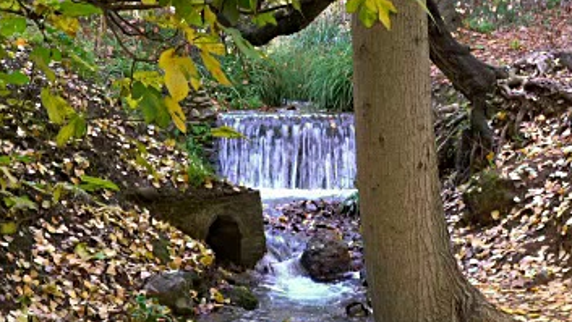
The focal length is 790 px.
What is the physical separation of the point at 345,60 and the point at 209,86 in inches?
97.7

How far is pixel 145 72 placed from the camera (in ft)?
7.51

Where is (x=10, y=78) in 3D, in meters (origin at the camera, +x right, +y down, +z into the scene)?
(-0.95, -0.29, 2.65)

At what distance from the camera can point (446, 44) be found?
9103 millimetres

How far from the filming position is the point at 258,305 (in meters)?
7.22

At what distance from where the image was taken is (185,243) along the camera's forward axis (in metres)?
7.55

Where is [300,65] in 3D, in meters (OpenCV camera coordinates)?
(0.25, -1.69, 14.05)

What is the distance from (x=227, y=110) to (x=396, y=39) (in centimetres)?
850

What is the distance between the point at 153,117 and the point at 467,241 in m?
5.94

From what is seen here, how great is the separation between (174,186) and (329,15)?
9.85 metres

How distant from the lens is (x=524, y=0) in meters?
17.7

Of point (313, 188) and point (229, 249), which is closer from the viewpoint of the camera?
point (229, 249)

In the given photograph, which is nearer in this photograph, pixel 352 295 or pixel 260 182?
pixel 352 295

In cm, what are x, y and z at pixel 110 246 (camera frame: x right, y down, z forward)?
(-149, 73, 658)

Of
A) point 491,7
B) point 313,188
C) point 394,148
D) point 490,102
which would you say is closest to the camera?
point 394,148

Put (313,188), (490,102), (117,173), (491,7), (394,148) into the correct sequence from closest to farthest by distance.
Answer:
(394,148) → (117,173) → (490,102) → (313,188) → (491,7)

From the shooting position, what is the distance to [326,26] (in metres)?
16.4

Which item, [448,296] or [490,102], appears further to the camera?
[490,102]

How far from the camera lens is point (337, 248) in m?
8.66

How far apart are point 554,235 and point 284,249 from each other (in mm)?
3377

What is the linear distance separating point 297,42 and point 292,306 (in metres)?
9.41

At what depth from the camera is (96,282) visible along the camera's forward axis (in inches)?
235

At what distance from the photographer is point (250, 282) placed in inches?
313
